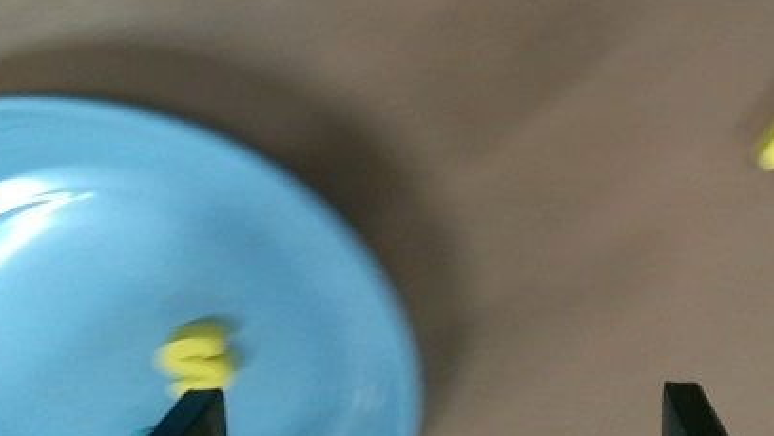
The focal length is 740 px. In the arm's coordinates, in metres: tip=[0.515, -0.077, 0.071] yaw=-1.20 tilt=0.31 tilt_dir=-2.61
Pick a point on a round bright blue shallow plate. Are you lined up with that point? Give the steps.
Round bright blue shallow plate: at (59, 231)
Spot straight below the gripper: (448, 219)
Gap right in the image ≈ -0.119 m
Gap up in the image ≈ 0.006 m
Image right, in the arm's axes = (cos(yaw), sin(yaw)) = (cos(-1.20), sin(-1.20)) = (0.362, -0.932)
Image up, in the arm's axes = (-sin(yaw), cos(yaw)) = (0.932, 0.362)
Move = gap right · image right + gap up · image up = -0.119 · (0.362, -0.932) + 0.006 · (0.932, 0.362) = (-0.037, 0.113) m
Goal = tip + move = (0.515, -0.077) + (-0.037, 0.113) = (0.478, 0.036) m
Distance to move = √((-0.037)² + 0.113²) = 0.119 m
Lined up (within 0.02 m)? 0.119 ≥ 0.02, so no
